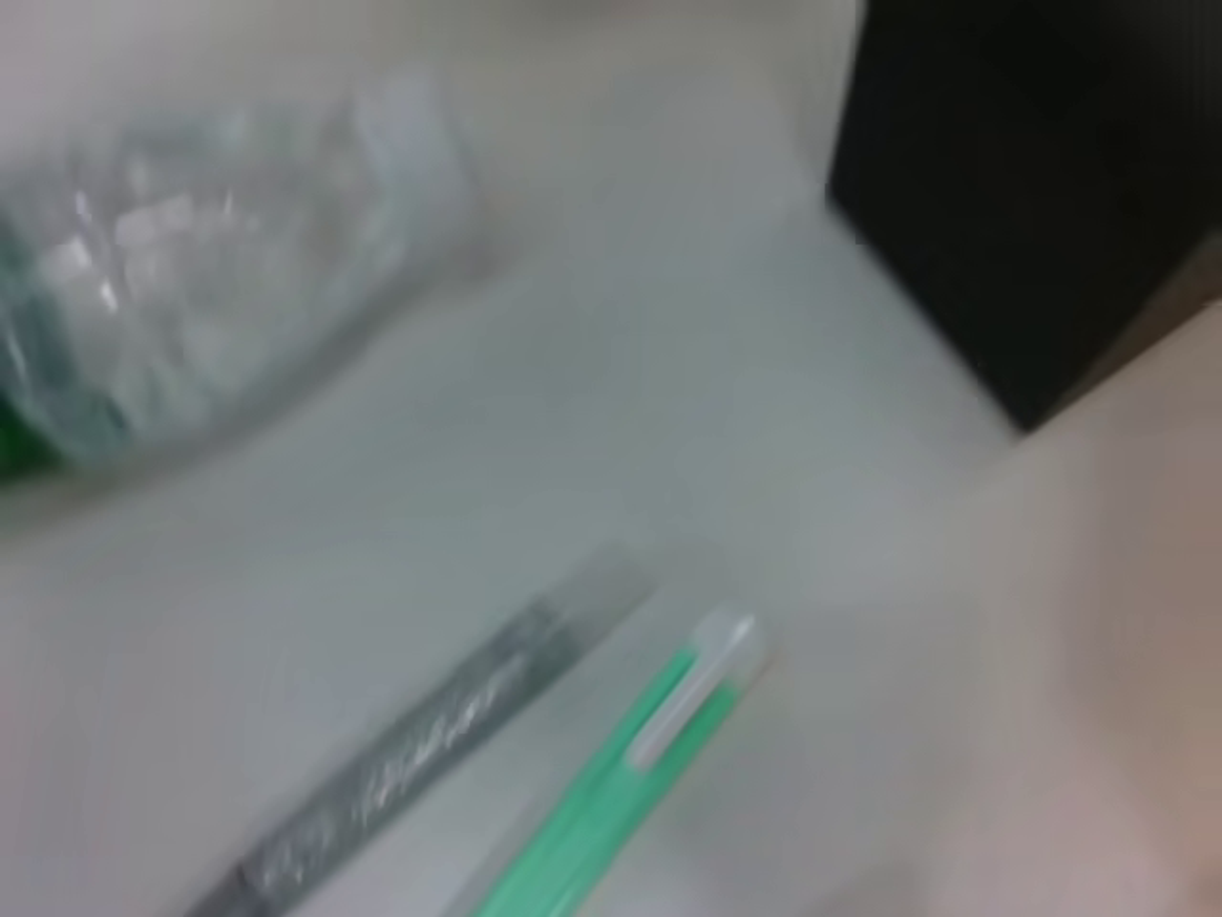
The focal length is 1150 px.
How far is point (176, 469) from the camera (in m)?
0.258
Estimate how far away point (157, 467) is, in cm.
25.9
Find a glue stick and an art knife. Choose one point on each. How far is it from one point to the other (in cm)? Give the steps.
Glue stick: at (411, 755), depth ≈ 23.6 cm
Art knife: at (631, 784), depth ≈ 23.2 cm
Offset in the image plane ≈ 4.5 cm
Depth offset = 23.6 - 23.2 = 0.4 cm
Total distance = √(offset in the image plane² + depth offset²) = √(4.5² + 0.4²) = 4.5 cm
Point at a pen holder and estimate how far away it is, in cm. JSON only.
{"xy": [1032, 172], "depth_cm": 18.9}
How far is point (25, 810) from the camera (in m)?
0.242
